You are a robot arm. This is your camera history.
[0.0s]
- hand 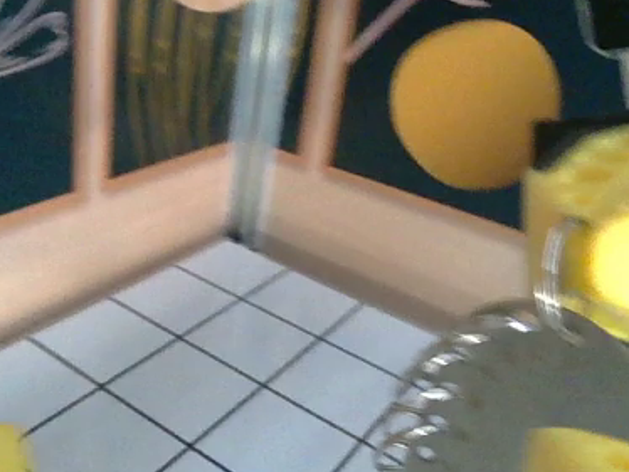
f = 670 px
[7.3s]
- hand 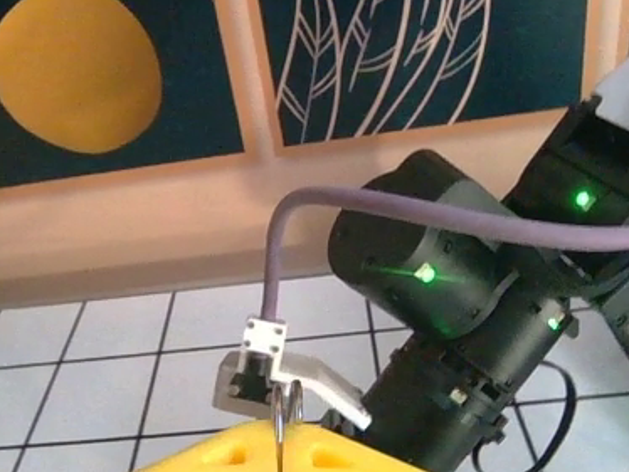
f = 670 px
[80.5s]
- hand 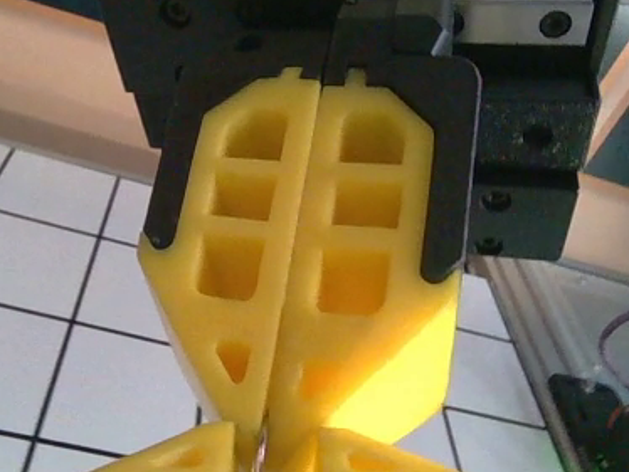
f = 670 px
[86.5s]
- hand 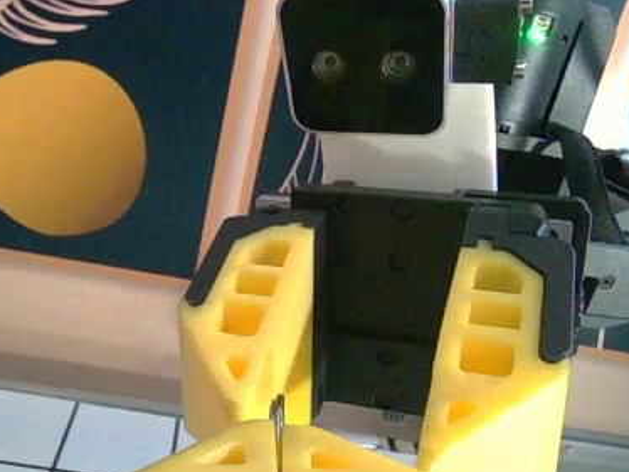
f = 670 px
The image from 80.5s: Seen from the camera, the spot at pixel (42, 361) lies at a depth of 43.8 centimeters.
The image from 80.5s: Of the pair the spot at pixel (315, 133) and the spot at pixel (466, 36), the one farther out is the spot at pixel (466, 36).
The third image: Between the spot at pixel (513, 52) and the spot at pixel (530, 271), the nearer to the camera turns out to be the spot at pixel (513, 52).
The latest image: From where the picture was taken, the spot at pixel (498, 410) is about 12.8 centimeters away.
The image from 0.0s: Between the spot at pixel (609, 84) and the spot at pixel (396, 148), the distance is 23.0 centimeters.
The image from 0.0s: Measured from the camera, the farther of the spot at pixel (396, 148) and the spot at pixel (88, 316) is the spot at pixel (396, 148).
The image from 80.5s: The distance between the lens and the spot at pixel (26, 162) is 59.1 centimeters.
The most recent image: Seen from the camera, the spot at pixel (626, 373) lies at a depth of 80.3 centimeters.
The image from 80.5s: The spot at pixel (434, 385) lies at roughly 10.9 centimeters from the camera.
